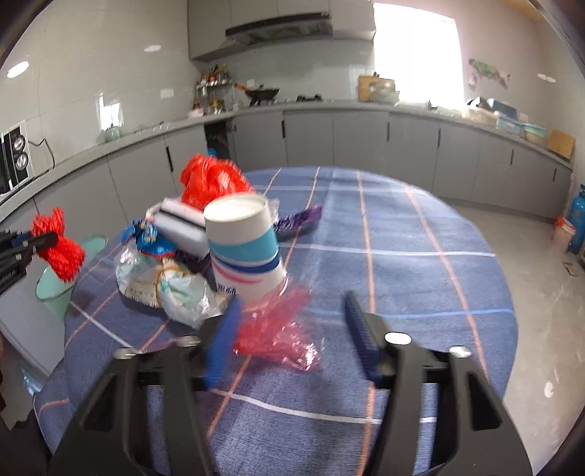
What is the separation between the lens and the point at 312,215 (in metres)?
0.274

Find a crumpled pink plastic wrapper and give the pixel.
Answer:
(278, 329)

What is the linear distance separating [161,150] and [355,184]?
1081mm

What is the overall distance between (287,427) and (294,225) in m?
0.215

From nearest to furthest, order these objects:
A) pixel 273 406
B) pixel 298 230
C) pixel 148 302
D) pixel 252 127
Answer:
pixel 273 406
pixel 148 302
pixel 298 230
pixel 252 127

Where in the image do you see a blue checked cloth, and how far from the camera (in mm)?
[402, 238], 257 mm

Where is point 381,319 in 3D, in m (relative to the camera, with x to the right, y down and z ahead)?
(0.039, 0.034, 0.086)

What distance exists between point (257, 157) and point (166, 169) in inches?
36.02

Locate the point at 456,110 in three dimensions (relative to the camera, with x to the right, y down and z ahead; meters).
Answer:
(1.706, -1.319, 1.525)

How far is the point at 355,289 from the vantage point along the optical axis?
0.649 feet

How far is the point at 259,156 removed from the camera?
5.981 ft

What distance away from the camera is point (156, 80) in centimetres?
131.9

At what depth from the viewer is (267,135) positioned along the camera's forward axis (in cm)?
170.4

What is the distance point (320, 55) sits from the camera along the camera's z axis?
64.59 inches

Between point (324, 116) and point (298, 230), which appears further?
point (324, 116)

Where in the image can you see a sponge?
[183,223]

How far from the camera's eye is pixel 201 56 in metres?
1.619

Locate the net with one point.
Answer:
(58, 249)

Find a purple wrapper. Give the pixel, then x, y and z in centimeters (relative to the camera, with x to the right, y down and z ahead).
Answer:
(296, 221), at (0.9, -2.2, 27.0)

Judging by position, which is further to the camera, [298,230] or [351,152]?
[351,152]

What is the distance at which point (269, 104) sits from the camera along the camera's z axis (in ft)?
5.542

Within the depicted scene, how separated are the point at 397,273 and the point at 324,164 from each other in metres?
1.674

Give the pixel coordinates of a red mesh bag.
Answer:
(212, 179)
